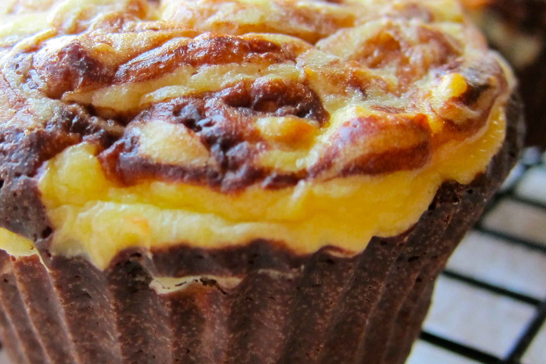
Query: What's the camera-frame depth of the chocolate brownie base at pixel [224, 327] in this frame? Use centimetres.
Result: 14 cm.
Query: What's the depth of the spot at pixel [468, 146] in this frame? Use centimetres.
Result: 14 cm.
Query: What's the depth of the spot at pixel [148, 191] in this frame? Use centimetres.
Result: 13 cm.
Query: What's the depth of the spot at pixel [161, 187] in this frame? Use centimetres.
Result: 13 cm.
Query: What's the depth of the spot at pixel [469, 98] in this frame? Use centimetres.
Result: 14 cm.
